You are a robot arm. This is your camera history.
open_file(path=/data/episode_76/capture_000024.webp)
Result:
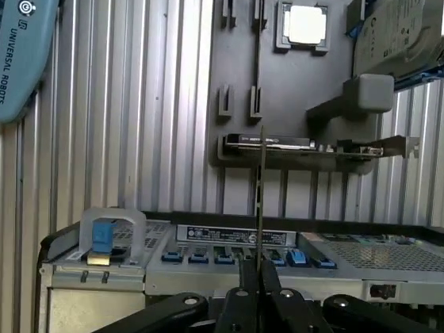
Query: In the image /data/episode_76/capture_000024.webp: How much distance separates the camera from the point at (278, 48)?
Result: about 0.374 metres
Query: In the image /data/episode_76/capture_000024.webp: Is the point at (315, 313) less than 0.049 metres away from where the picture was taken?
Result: no
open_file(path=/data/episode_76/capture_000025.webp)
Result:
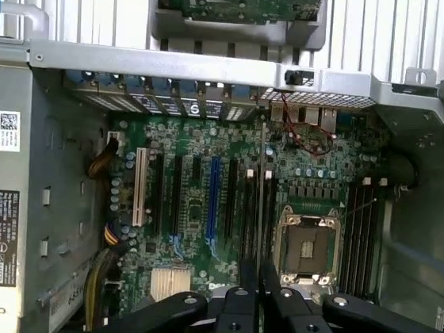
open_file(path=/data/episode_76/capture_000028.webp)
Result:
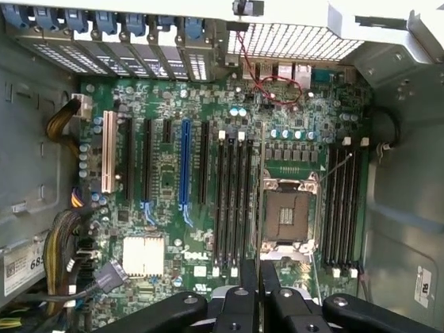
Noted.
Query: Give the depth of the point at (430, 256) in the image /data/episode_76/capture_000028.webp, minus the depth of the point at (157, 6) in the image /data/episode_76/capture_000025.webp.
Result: -0.088 metres
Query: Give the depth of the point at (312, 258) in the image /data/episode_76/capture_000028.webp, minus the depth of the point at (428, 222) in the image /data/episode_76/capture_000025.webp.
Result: 0.056 metres
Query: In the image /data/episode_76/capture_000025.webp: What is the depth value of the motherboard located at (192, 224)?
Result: about 0.356 metres
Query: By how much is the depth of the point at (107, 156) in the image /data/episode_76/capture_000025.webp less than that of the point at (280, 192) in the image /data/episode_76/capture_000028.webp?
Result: 0.062 metres
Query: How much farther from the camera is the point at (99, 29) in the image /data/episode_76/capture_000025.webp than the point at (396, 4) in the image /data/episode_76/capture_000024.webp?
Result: 0.065 metres
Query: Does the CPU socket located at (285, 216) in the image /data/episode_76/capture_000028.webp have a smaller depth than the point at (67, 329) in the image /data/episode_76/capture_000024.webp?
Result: no
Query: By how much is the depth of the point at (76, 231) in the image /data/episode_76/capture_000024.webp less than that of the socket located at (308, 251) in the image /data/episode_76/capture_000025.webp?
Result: 0.114 metres
